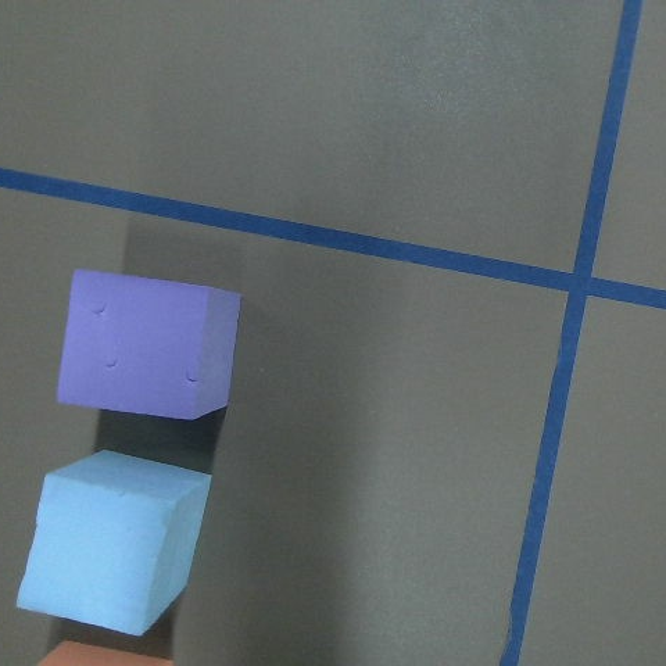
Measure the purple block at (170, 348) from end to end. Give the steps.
Actual size ≈ 7.8 cm
Endpoints: (66, 335), (232, 357)
Size in the image = sqrt((232 - 66)^2 + (357 - 335)^2) = 167 px
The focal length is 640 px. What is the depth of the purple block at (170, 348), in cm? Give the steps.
Distance = focal length * actual size / size in the image = 640 * 7.8 / 167 = 29.9 cm
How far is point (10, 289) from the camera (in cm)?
34.5
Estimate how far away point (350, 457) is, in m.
0.35
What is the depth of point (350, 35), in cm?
34.5
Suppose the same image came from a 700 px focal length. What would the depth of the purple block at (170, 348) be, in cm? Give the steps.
Distance = focal length * actual size / size in the image = 700 * 7.8 / 167 = 32.7 cm
